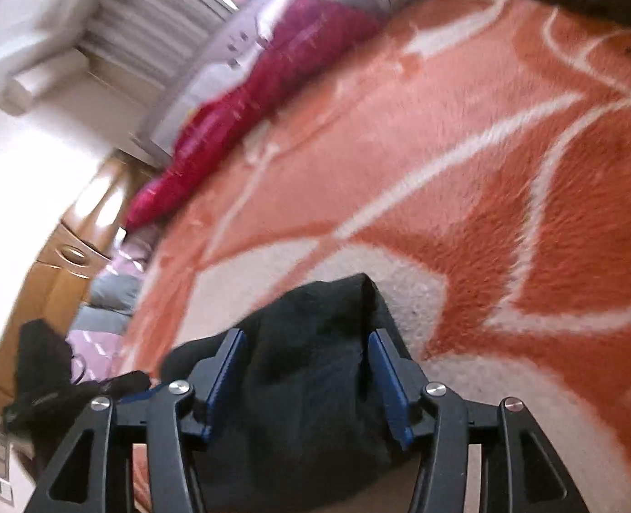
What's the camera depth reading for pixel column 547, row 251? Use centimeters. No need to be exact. About 13 cm from the camera.
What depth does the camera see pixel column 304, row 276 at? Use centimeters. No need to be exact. About 31 cm.
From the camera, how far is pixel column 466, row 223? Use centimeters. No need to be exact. Around 19 cm.
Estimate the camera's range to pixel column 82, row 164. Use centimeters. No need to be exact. 128 cm, roughly.
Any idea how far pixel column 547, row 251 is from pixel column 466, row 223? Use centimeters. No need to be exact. My estimate is 7 cm.
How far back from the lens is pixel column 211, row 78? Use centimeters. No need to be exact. Its depth is about 135 cm.
